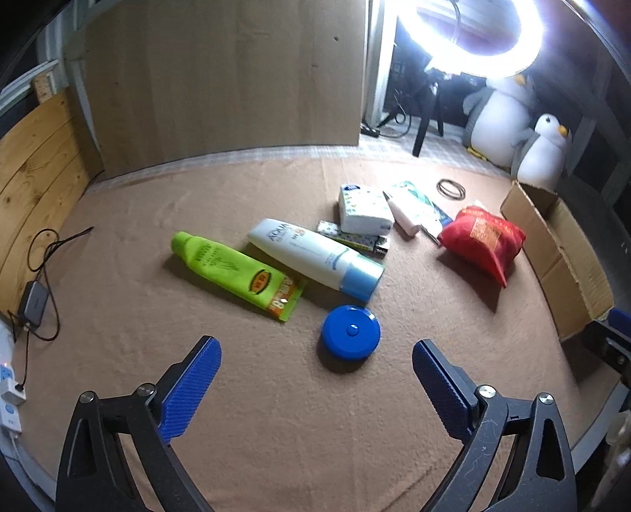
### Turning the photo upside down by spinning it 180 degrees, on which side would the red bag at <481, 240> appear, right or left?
Left

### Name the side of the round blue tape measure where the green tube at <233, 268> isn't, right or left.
Right

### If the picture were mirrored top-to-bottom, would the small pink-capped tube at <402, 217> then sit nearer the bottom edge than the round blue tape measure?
Yes

